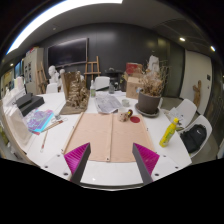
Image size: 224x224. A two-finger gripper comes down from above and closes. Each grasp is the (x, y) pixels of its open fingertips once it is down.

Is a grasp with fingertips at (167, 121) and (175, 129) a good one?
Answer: No

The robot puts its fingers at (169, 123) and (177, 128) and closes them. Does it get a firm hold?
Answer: No

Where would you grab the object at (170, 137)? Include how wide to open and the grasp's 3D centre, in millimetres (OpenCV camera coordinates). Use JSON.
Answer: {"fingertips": [[170, 119], [178, 126]], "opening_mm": 72, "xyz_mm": [362, 66, 406]}

